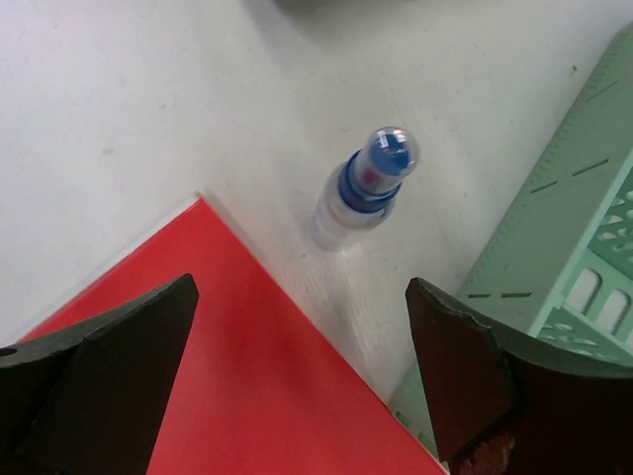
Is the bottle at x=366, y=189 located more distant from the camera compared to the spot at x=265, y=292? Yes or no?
no
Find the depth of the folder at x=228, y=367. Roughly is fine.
22 centimeters
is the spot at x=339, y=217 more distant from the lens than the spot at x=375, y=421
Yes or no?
no
